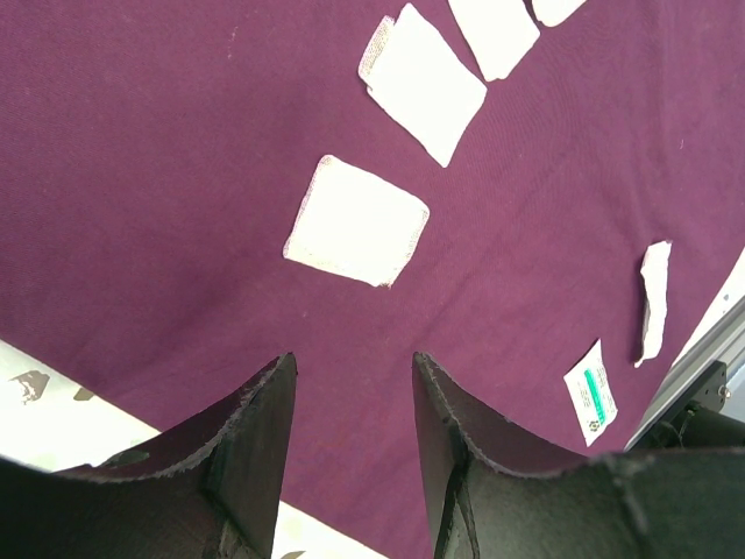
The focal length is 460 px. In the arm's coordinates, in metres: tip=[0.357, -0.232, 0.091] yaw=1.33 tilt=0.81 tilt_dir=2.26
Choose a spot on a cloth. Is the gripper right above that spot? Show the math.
Cloth: pixel (169, 127)
Going straight down, the gripper lands at: (274, 305)
Offset right in the picture ≈ -0.039 m
Offset up in the picture ≈ 0.076 m
Picture right, in the arm's axes = (cos(yaw), sin(yaw)) = (cos(1.33), sin(1.33)) = (0.238, 0.971)
Picture up, in the arm's axes = (-sin(yaw), cos(yaw)) = (-0.971, 0.238)
Move = offset right × picture right + offset up × picture up = -0.039 × (0.238, 0.971) + 0.076 × (-0.971, 0.238) = (-0.083, -0.020) m
Goal = tip + move = (0.357, -0.232) + (-0.083, -0.020) = (0.274, -0.252) m
Length of the move = √((-0.083)² + (-0.020)²) = 0.085 m
Lined up (within 0.02 m)? 0.085 ≥ 0.02, so no
